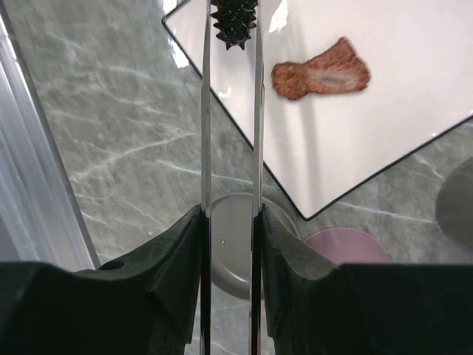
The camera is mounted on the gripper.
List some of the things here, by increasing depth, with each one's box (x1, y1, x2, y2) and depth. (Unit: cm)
white tray: [164, 0, 473, 219]; 23.5 cm
brown meat piece: [271, 37, 370, 100]; 24.0 cm
gray round lid: [436, 158, 473, 251]; 26.9 cm
pink round lid: [304, 227, 391, 265]; 30.1 cm
gray round lid: [211, 193, 299, 299]; 30.2 cm

